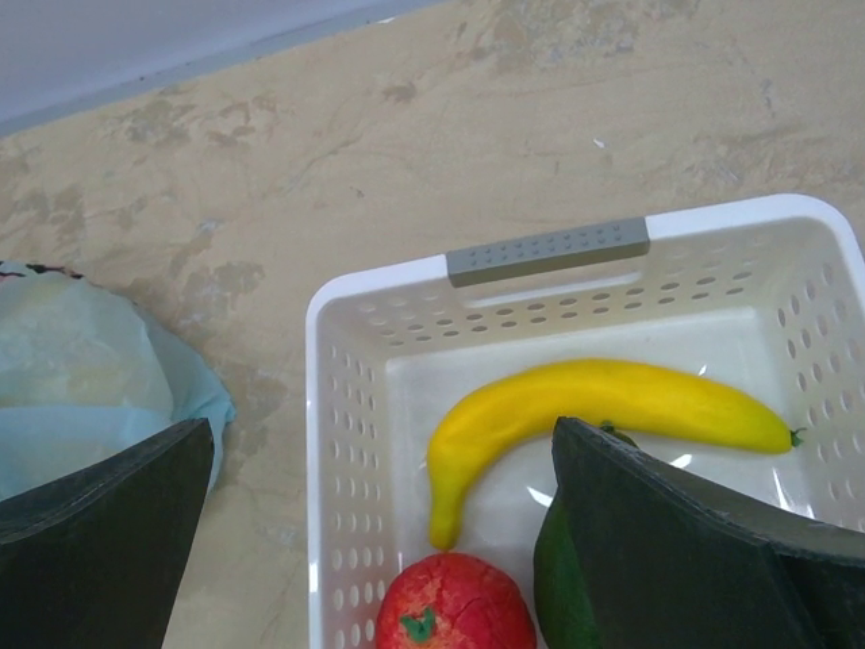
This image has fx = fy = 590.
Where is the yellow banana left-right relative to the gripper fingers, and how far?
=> Estimate: 11.5cm to the right.
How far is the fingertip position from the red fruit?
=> It's 10.9cm.
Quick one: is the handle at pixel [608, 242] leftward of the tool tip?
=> no
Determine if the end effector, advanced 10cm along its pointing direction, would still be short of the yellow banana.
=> no
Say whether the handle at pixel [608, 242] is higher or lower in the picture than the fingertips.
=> The handle at pixel [608, 242] is higher in the picture.
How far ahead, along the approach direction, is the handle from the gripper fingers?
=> The handle: 9.9cm.
